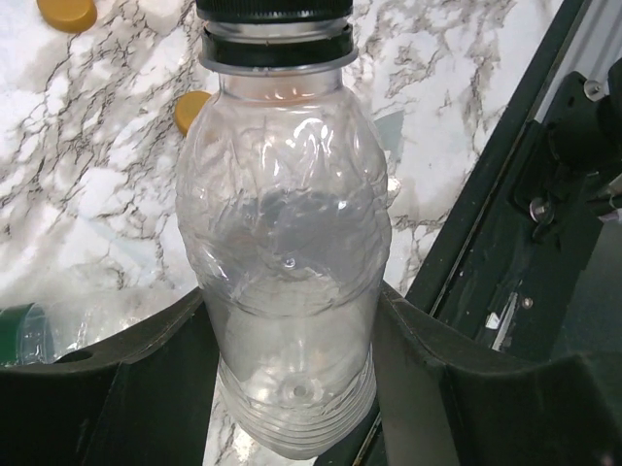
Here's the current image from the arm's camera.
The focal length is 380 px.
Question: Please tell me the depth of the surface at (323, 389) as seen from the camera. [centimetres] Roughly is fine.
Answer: 10 centimetres

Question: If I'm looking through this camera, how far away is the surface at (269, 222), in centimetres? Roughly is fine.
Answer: 7 centimetres

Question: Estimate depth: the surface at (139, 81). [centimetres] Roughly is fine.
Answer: 31 centimetres

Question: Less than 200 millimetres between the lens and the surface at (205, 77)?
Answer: no

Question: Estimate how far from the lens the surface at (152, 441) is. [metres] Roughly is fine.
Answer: 0.08 metres

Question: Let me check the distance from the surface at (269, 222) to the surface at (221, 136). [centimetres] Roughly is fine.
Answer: 2 centimetres

